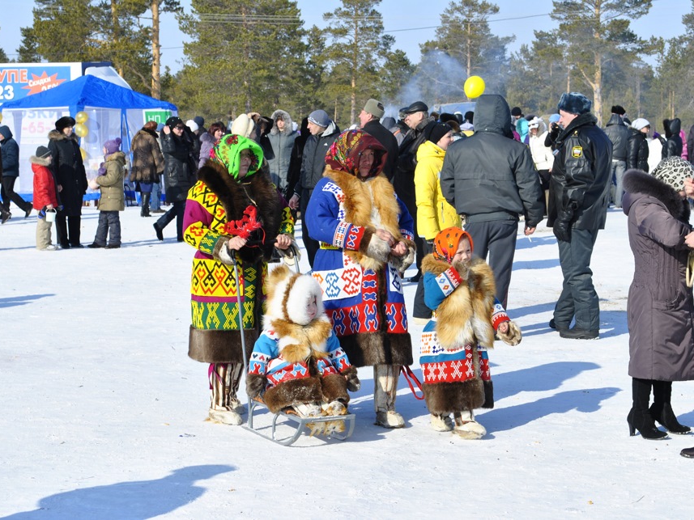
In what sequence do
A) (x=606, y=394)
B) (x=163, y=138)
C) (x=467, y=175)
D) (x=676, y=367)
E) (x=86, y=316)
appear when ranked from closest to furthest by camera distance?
1. (x=676, y=367)
2. (x=606, y=394)
3. (x=467, y=175)
4. (x=86, y=316)
5. (x=163, y=138)

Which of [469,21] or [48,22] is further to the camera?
[469,21]

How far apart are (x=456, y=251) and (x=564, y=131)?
325cm

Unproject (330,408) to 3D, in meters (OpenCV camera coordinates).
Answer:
(-0.08, 0.76, 5.14)

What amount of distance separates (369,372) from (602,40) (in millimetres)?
54079

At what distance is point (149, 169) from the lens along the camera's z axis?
61.1 ft

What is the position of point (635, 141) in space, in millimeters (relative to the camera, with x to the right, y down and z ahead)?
(5536, -2270, 19226)

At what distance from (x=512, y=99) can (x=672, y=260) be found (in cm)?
7448

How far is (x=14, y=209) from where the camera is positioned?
79.1 feet

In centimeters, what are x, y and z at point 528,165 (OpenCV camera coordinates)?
(142, -74, 786)

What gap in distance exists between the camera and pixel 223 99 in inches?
1988

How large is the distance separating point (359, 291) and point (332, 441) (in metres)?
0.82

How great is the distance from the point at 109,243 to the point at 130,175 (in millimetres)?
3889

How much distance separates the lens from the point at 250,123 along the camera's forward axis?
6.50m

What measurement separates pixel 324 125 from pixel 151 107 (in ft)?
47.2

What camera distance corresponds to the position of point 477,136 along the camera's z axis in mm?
8013

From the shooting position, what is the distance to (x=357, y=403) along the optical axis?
6281 mm

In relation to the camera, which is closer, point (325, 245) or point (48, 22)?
point (325, 245)

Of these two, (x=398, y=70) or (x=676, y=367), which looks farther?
(x=398, y=70)

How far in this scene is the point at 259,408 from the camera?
243 inches

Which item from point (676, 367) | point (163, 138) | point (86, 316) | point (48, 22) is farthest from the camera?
point (48, 22)

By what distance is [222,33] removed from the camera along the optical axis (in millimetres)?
52662

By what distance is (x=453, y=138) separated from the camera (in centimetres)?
1137
